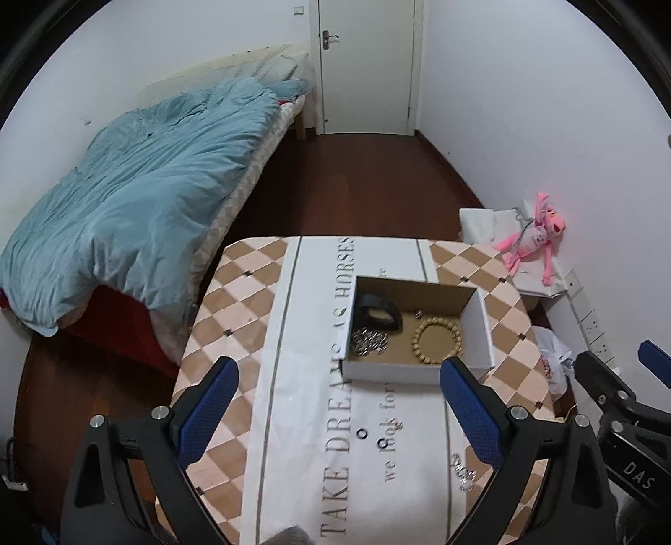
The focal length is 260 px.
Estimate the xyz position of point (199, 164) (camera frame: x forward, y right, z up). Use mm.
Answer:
(495, -322, 282)

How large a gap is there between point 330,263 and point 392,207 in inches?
39.26

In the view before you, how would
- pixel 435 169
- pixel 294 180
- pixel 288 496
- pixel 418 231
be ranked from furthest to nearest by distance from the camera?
pixel 435 169, pixel 294 180, pixel 418 231, pixel 288 496

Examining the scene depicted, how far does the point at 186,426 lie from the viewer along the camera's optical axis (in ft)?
0.20

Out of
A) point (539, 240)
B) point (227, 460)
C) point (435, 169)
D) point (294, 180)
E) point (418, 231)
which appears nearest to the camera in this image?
point (227, 460)

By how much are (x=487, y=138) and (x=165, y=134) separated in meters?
1.68

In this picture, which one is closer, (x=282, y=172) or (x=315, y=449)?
(x=315, y=449)

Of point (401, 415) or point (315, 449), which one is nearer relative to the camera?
point (315, 449)

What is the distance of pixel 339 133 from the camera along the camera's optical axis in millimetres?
2123

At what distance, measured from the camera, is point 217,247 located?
1.826 feet

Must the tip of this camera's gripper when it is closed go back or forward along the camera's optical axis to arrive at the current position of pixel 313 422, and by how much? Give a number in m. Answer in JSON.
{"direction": "forward", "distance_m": 0.151}

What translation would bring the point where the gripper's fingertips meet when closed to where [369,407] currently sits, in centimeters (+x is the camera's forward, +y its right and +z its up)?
(16.2, 4.0, -11.6)

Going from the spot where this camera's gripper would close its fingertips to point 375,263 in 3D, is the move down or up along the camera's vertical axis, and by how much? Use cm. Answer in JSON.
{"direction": "up", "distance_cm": 7.3}

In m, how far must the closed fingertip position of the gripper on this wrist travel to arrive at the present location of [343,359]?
0.14

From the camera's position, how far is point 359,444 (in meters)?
0.26

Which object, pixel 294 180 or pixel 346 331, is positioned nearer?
pixel 346 331

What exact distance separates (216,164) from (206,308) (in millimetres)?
376

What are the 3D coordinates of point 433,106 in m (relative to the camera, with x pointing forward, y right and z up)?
(1.591, 0.771, 1.434)

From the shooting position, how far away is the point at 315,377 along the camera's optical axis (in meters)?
0.32

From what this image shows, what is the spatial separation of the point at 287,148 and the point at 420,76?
4.483 feet

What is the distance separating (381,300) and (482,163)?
129.4 cm

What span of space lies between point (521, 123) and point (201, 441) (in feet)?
4.26

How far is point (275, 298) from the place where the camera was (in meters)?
0.40

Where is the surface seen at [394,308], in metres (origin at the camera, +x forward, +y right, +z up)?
(0.337, 0.076, -0.031)

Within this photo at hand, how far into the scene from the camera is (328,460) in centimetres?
25.1

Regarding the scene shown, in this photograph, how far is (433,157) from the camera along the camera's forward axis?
1.79 metres

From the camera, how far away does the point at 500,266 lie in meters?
0.44
